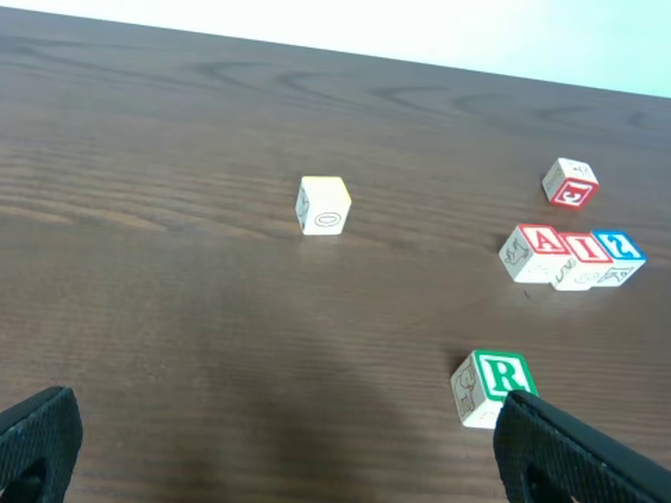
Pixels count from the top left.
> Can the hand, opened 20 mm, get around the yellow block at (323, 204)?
nope
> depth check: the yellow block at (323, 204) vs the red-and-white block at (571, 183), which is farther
the red-and-white block
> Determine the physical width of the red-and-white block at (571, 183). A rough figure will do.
around 41 mm
